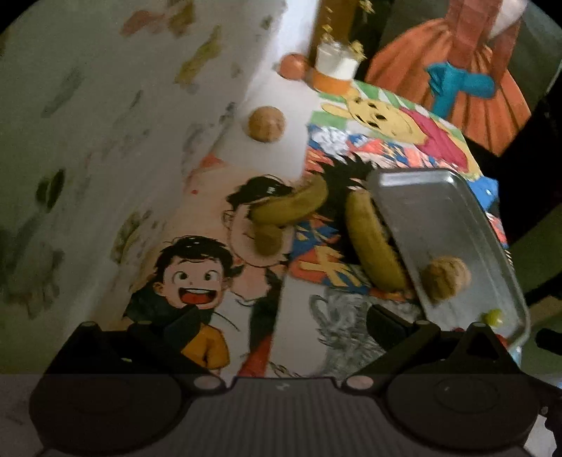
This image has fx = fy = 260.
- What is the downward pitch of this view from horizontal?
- Approximately 55 deg.
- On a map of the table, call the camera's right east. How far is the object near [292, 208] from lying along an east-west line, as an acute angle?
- Approximately 39 deg.
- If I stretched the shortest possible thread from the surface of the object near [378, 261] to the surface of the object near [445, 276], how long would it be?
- Approximately 3.3 centimeters.
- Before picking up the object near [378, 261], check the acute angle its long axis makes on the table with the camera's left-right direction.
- Approximately 77 deg.
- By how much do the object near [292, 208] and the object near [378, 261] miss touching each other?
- Approximately 2.3 centimeters.
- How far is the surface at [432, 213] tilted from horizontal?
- Approximately 4 deg.
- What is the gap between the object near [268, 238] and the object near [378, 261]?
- Approximately 7.2 centimeters.
